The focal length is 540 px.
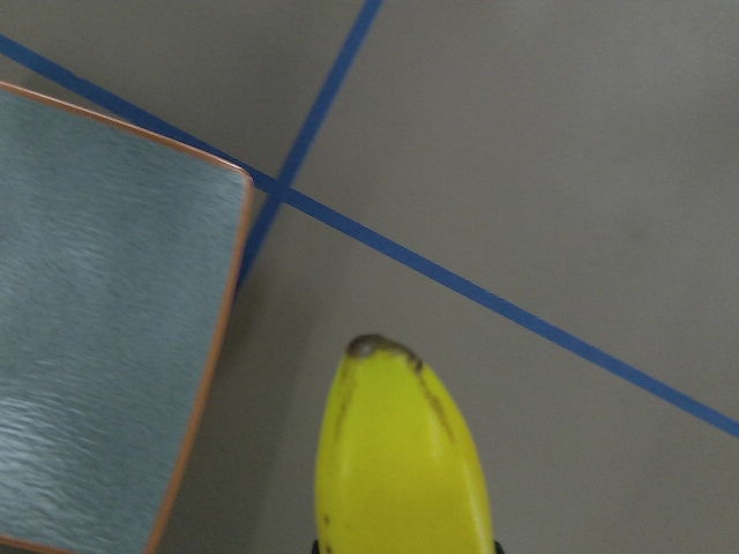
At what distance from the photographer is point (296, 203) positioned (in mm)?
337

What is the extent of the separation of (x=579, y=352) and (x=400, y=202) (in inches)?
6.15

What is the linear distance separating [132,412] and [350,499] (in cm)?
17.5

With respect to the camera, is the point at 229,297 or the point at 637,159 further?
the point at 637,159

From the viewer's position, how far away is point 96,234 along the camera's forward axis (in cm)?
26.5

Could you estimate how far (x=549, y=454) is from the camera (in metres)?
0.355

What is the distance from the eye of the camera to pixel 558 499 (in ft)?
1.165

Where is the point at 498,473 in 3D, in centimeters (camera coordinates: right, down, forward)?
(8.4, 12.7, 35.1)

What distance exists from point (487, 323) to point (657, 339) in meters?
0.120

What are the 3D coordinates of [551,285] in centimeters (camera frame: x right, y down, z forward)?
(12.1, 0.4, 35.7)

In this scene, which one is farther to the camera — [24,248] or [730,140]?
[730,140]

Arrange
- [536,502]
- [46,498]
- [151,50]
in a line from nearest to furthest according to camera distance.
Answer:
[46,498] < [151,50] < [536,502]

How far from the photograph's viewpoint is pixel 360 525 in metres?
0.131

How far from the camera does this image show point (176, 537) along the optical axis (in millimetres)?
327

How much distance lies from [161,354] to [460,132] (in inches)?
8.93

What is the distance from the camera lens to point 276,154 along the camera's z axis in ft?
1.102

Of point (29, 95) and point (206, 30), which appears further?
point (206, 30)

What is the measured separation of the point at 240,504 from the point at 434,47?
0.315 m

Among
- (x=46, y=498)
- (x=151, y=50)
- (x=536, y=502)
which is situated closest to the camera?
(x=46, y=498)

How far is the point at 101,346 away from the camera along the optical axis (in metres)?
0.263

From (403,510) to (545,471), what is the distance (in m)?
0.259

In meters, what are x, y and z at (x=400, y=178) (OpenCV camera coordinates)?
(0.020, -0.065, 0.345)

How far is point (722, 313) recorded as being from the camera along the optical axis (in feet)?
1.217
